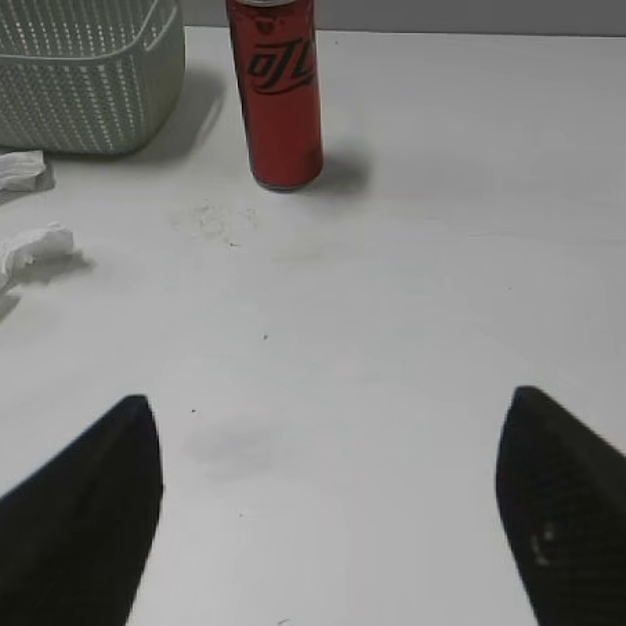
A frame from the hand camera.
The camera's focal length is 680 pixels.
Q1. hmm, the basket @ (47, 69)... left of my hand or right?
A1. Left, judging by the image.

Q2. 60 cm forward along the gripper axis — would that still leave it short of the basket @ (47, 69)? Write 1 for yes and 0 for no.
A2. 0

